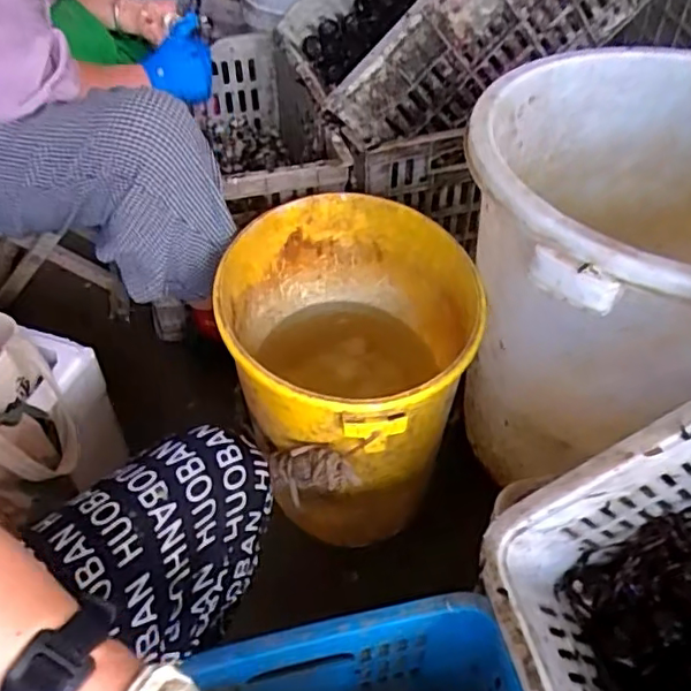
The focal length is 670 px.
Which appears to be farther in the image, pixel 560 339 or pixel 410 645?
pixel 560 339

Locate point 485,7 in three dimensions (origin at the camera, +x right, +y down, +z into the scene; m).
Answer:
(0.194, -0.467, 0.929)

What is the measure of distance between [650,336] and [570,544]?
198 mm

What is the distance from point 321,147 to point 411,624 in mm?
798

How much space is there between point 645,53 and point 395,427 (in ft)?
1.760

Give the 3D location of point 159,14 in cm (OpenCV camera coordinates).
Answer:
(-30.2, -53.7, 109.2)

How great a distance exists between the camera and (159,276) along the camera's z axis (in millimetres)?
887

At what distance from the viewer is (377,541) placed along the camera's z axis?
2.931ft

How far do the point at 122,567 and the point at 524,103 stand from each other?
2.107 feet

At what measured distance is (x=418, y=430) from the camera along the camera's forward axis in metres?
0.722

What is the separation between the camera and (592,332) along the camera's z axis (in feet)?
2.087

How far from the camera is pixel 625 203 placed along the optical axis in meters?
0.918

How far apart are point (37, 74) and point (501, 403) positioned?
69.2 cm

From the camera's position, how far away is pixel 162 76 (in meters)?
1.056

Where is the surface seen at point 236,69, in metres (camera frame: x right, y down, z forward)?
(-0.217, -0.549, 1.339)

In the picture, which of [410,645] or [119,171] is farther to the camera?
[119,171]

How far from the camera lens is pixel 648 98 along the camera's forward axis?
2.681ft

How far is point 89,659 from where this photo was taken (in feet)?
1.134

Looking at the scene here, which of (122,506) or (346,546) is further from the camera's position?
(346,546)

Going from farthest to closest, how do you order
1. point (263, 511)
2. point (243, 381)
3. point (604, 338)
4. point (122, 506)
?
point (243, 381)
point (604, 338)
point (263, 511)
point (122, 506)

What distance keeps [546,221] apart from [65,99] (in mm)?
622

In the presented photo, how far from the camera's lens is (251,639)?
52.9 cm

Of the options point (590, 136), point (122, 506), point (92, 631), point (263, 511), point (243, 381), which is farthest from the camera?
point (590, 136)
